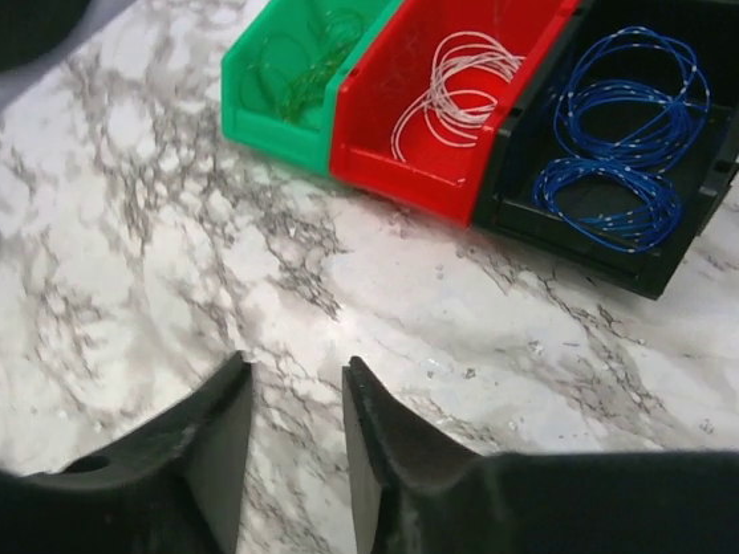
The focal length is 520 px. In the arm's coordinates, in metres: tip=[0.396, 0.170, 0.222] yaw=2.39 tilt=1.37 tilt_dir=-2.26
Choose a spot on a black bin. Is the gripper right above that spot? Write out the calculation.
Black bin: at (699, 17)
Spot straight below the gripper: (407, 479)
Offset right in the image ≈ 0.216 m
Offset up in the image ≈ 0.250 m
Image right, in the arm's axes = (cos(yaw), sin(yaw)) = (cos(2.39), sin(2.39)) = (-0.731, 0.683)
Image up, in the arm's axes = (-sin(yaw), cos(yaw)) = (-0.683, -0.731)
Move = offset right × image right + offset up × image up = 0.216 × (-0.731, 0.683) + 0.250 × (-0.683, -0.731) = (-0.329, -0.035) m
Target = tip + move = (0.396, 0.170) + (-0.329, -0.035) = (0.067, 0.135) m
Distance to move = √((-0.329)² + (-0.035)²) = 0.331 m
Lined up (within 0.02 m)? 0.331 ≥ 0.02, so no
